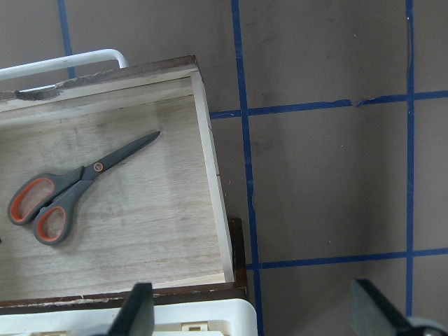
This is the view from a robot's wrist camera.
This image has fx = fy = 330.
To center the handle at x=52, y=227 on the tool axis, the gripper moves 0.215 metres left and 0.032 metres down.
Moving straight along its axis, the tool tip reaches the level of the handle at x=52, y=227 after 0.213 metres.
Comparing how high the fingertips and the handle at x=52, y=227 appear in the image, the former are lower.
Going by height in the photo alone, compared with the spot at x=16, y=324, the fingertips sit higher.
